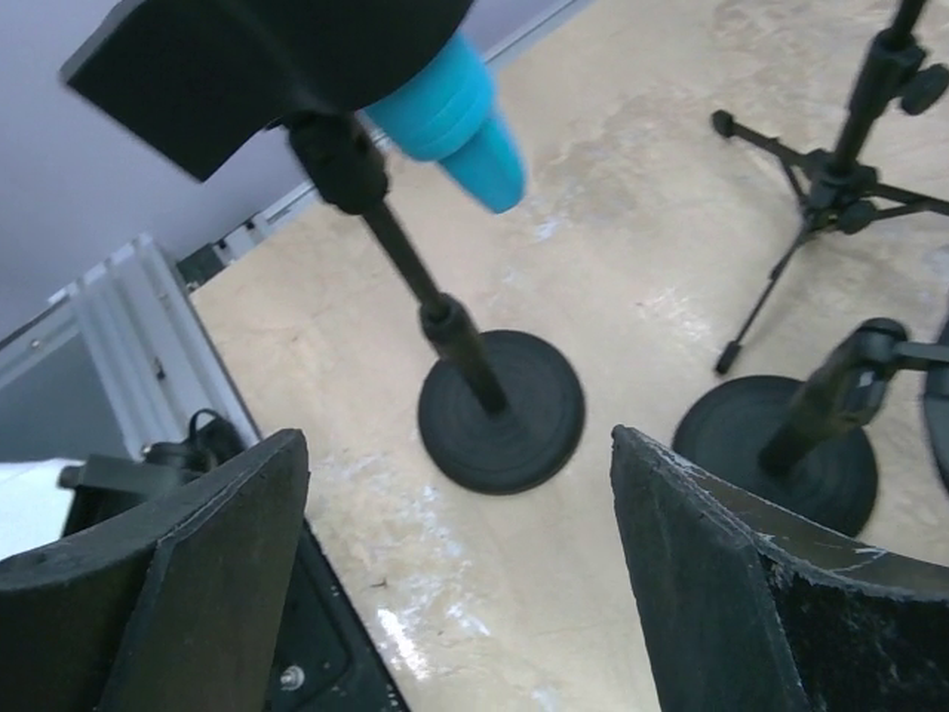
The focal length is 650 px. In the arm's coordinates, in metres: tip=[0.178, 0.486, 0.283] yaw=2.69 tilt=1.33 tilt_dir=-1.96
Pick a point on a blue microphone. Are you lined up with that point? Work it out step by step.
Blue microphone: at (438, 117)
Going straight down, the gripper lands at: (569, 624)
Error right in the image ≈ 0.004 m
Error up in the image ≈ 0.082 m
Image right, in the arm's axes = (cos(yaw), sin(yaw)) = (cos(2.69), sin(2.69)) = (-0.900, 0.436)
Image up, in the arm's axes = (-sin(yaw), cos(yaw)) = (-0.436, -0.900)
Move = error right × image right + error up × image up = 0.004 × (-0.900, 0.436) + 0.082 × (-0.436, -0.900) = (-0.039, -0.072) m
Target = tip + move = (0.178, 0.486) + (-0.039, -0.072) = (0.139, 0.414) m
Distance to move = √((-0.039)² + (-0.072)²) = 0.082 m
Lined up (within 0.02 m)? 0.082 ≥ 0.02, so no
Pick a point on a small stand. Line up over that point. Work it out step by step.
Small stand: at (748, 436)
Going straight down, the gripper lands at: (569, 624)
Error right in the image ≈ 0.112 m
Error up in the image ≈ 0.094 m
Image right, in the arm's axes = (cos(yaw), sin(yaw)) = (cos(2.69), sin(2.69)) = (-0.900, 0.436)
Image up, in the arm's axes = (-sin(yaw), cos(yaw)) = (-0.436, -0.900)
Move = error right × image right + error up × image up = 0.112 × (-0.900, 0.436) + 0.094 × (-0.436, -0.900) = (-0.142, -0.036) m
Target = tip + move = (0.178, 0.486) + (-0.142, -0.036) = (0.036, 0.450) m
Distance to move = √((-0.142)² + (-0.036)²) = 0.146 m
Lined up to begin with (within 0.02 m)? 0.146 ≥ 0.02, so no
